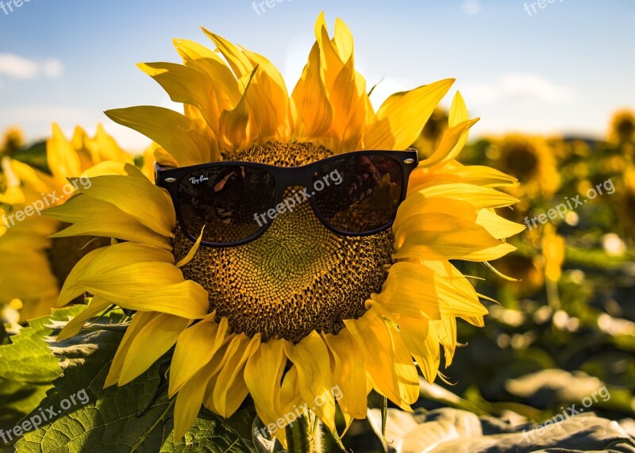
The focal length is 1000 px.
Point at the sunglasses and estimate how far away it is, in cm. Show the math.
Pixel: (264, 187)
Edge pixels: (174, 204), (407, 185)
Size in pixels = √((407 − 174)² + (204 − 185)²) = 234 px
Real size ≈ 13.3 cm
Distance from the camera = focal length × real size ÷ size in pixels = 1000 × 13.3 ÷ 234 = 56.8 cm
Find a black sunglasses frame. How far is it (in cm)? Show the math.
Pixel: (281, 184)
Edge pixels: (159, 186), (409, 174)
Size in pixels = √((409 − 159)² + (186 − 174)²) = 250 px
Real size ≈ 14.0 cm
Distance from the camera = focal length × real size ÷ size in pixels = 1000 × 14.0 ÷ 250 = 56.0 cm
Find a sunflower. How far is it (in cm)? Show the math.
Pixel: (298, 262)
Edge pixels: (69, 274), (523, 227)
Size in pixels = √((523 − 69)² + (274 − 227)²) = 456 px
Real size ≈ 25.6 cm
Distance from the camera = focal length × real size ÷ size in pixels = 1000 × 25.6 ÷ 456 = 56.1 cm
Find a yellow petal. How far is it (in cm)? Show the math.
Pixel: (136, 280)
Edge pixels: (72, 269), (207, 296)
Size in pixels = √((207 − 72)² + (296 − 269)²) = 138 px
Real size ≈ 7.4 cm
Distance from the camera = focal length × real size ÷ size in pixels = 1000 × 7.4 ÷ 138 = 53.6 cm
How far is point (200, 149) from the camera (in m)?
0.575
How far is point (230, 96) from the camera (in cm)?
56.2
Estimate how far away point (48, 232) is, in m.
0.704
